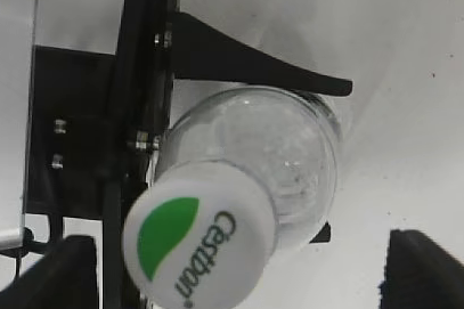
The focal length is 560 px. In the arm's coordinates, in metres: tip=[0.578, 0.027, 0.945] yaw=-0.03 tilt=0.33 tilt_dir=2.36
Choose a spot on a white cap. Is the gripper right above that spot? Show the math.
White cap: pixel (201, 236)
Spot straight below the gripper: (242, 275)
Offset right in the picture ≈ -0.007 m
Offset up in the picture ≈ 0.010 m
Picture right, in the arm's axes = (cos(yaw), sin(yaw)) = (cos(-0.03), sin(-0.03)) = (1.000, -0.030)
Picture up, in the arm's axes = (-sin(yaw), cos(yaw)) = (0.030, 1.000)
Move = offset right · picture right + offset up · picture up = -0.007 · (1.000, -0.030) + 0.010 · (0.030, 1.000) = (-0.007, 0.010) m
New position = tip + move = (0.578, 0.027) + (-0.007, 0.010) = (0.571, 0.037) m
Distance to move = √((-0.007)² + 0.010²) = 0.012 m
Lined up (within 0.02 m)? 0.012 < 0.02, so yes
